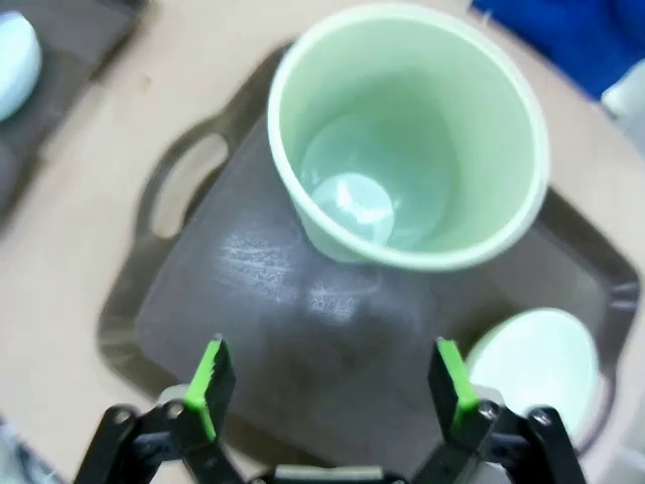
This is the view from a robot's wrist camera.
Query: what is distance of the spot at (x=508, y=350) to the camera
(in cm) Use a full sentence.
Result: The spot at (x=508, y=350) sits 21.0 centimetres from the camera.
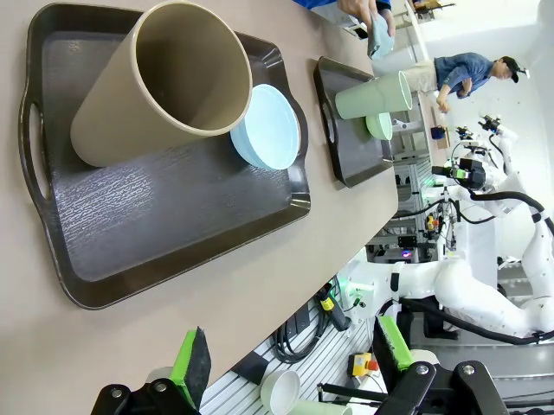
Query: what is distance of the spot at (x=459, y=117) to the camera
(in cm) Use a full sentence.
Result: The spot at (x=459, y=117) sits 381.2 centimetres from the camera.
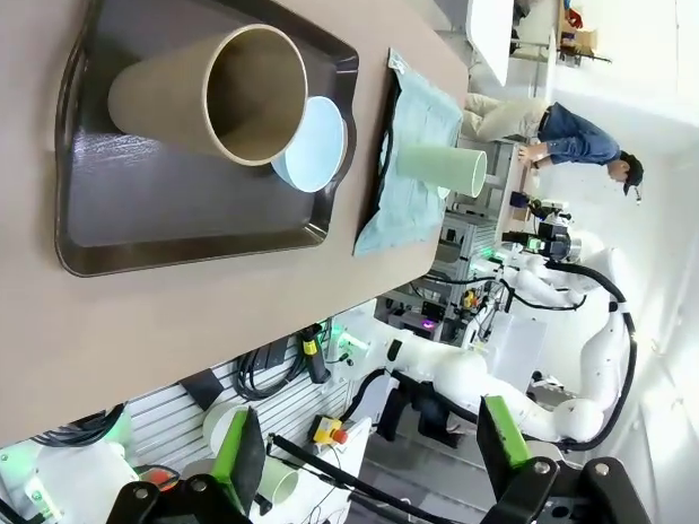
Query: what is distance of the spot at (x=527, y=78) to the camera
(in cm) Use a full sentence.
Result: The spot at (x=527, y=78) sits 338.2 centimetres from the camera.
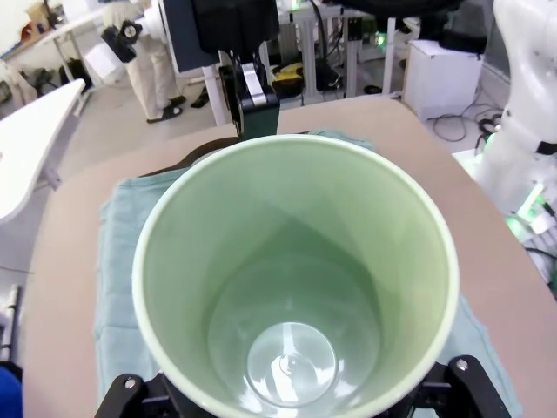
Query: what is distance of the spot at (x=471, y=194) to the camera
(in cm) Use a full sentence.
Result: The spot at (x=471, y=194) sits 34.4 centimetres from the camera.
